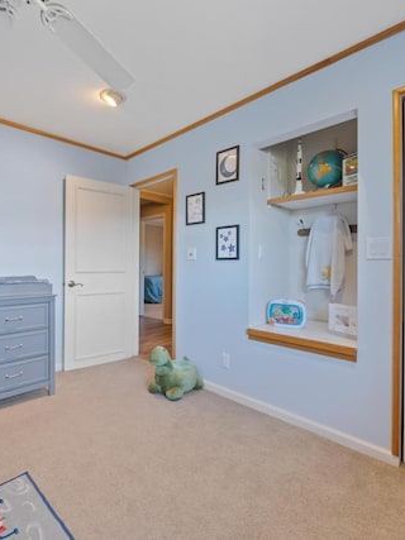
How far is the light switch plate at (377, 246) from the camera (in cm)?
174.4
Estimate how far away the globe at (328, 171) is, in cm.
224.2
